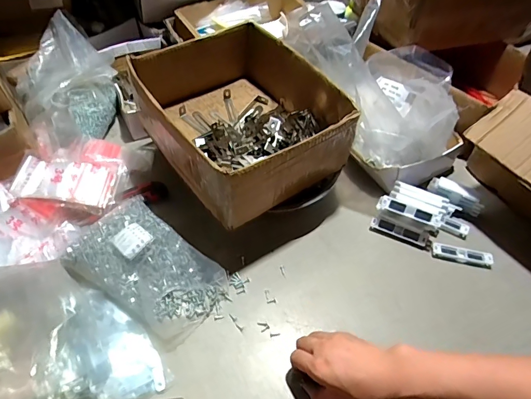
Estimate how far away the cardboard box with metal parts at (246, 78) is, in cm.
64.2
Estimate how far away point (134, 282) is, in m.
0.544
